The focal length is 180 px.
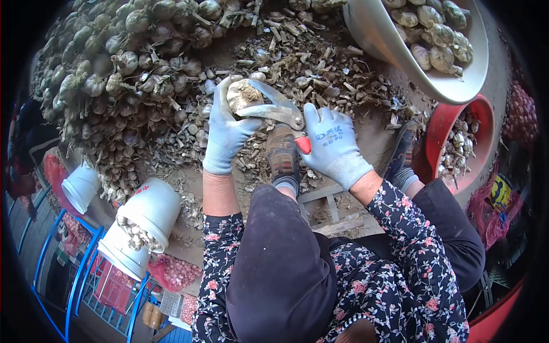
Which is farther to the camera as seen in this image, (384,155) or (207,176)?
(384,155)

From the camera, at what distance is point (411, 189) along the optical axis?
39.5 centimetres

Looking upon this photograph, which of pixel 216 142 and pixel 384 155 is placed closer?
pixel 216 142

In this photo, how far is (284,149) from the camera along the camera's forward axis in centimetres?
46.3

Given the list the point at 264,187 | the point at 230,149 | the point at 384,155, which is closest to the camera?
the point at 230,149

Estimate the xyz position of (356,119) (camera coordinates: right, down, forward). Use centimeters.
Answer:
(22.4, -16.0, 43.1)

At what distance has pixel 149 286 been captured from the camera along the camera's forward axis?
93.86 inches

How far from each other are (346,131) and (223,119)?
7.57 inches

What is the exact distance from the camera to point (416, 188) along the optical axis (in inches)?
14.73

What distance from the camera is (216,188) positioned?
0.930 ft

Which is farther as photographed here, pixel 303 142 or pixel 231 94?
pixel 303 142

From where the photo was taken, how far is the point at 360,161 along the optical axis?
0.848 ft

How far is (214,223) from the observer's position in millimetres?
300

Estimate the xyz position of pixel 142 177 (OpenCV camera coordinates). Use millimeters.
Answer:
(-607, -1, 640)

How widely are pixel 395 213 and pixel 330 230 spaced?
9.40 inches

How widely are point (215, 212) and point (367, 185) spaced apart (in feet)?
0.851

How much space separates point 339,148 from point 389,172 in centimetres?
32.4

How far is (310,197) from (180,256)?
3.667ft

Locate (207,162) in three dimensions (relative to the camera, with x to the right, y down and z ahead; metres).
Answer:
(-0.108, -0.025, 0.270)

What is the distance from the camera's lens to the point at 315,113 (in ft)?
0.881

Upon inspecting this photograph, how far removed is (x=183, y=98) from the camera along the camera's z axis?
41.0cm

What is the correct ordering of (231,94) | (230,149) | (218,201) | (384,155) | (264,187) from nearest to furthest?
1. (231,94)
2. (230,149)
3. (218,201)
4. (264,187)
5. (384,155)

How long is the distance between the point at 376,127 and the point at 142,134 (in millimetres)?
758
